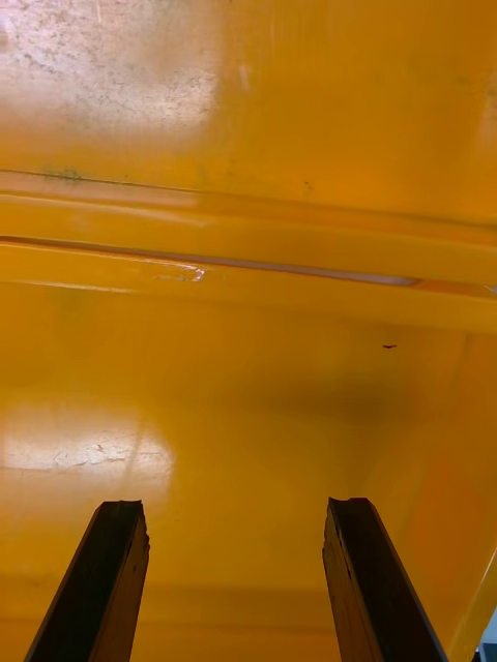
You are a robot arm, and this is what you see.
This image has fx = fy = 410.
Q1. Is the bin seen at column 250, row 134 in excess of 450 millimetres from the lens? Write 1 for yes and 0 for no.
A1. 0

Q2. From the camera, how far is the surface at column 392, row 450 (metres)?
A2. Estimated at 0.258 metres.

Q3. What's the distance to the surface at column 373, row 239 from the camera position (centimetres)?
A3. About 14.7 centimetres.

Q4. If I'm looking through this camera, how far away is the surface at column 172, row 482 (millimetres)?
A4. About 258 millimetres from the camera.

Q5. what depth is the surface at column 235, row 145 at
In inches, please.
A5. The camera is 7.7 inches from the surface at column 235, row 145.

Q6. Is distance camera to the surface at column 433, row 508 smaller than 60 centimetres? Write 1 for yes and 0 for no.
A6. 1

